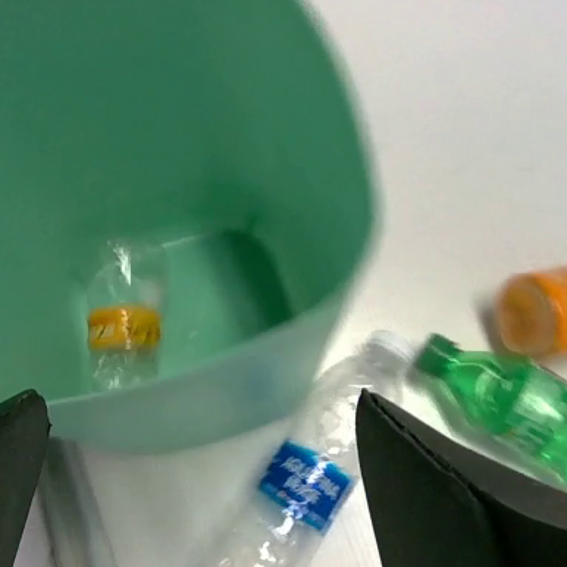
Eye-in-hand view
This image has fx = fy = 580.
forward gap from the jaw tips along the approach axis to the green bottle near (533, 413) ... 12 centimetres
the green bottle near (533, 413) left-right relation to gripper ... right
